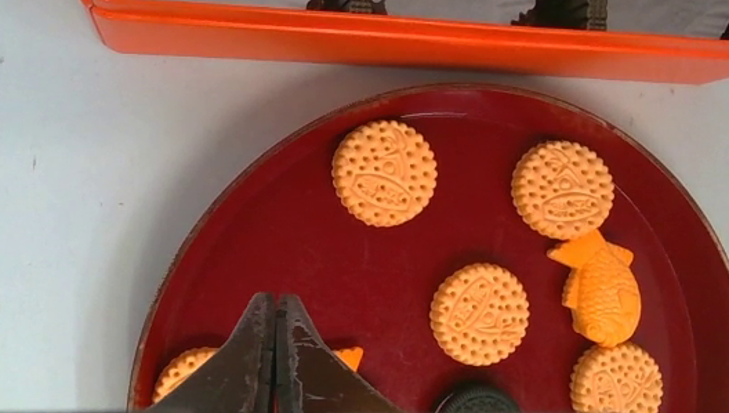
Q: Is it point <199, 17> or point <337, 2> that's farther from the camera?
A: point <337, 2>
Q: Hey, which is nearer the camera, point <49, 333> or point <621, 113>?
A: point <49, 333>
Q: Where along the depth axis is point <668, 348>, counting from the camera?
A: about 32.7 centimeters
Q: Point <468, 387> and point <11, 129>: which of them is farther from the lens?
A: point <468, 387>
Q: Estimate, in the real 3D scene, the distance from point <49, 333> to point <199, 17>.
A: about 14.9 centimeters
